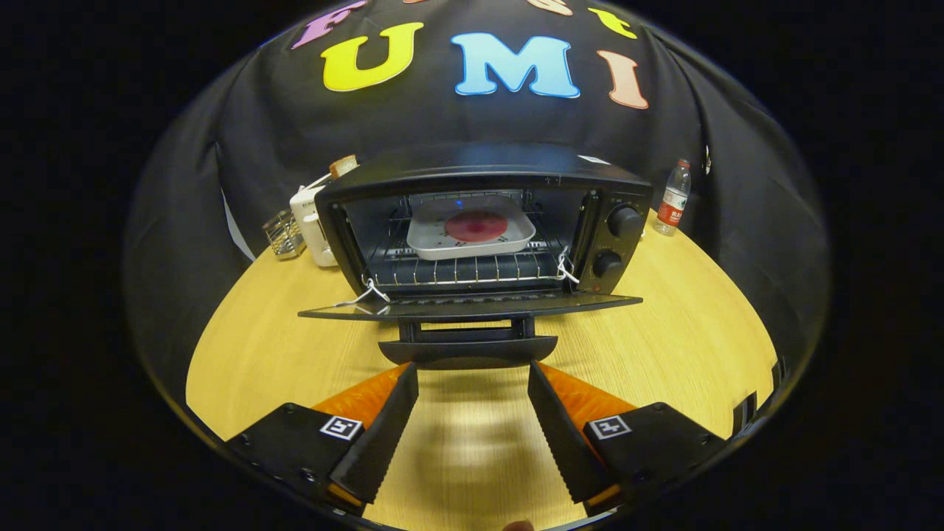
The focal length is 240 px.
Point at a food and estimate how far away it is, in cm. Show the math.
Pixel: (476, 226)
Opposite edges: (445, 226), (507, 226)
Apparent size = 507 − 445 = 62 px
Real size ≈ 7.6 cm
Distance = focal length × real size / apparent size = 240 × 7.6 / 62 = 29.4 cm
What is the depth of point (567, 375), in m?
0.120
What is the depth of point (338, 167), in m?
0.367
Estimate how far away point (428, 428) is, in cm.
17.5
